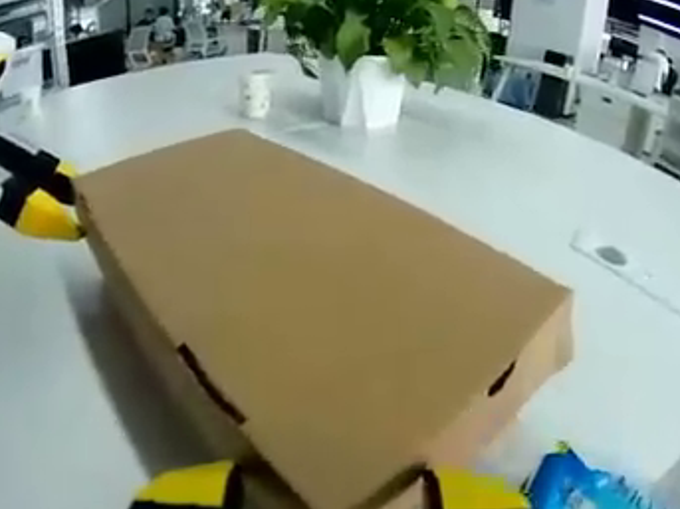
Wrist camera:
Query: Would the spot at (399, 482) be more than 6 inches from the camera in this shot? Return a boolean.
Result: false
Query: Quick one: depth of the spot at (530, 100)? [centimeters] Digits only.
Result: 374.0
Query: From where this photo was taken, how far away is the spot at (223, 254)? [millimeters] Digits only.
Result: 164
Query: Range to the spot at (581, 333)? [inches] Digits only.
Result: 11.3
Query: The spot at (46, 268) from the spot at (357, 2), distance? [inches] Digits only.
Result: 20.7
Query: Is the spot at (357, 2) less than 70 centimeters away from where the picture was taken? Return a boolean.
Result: true
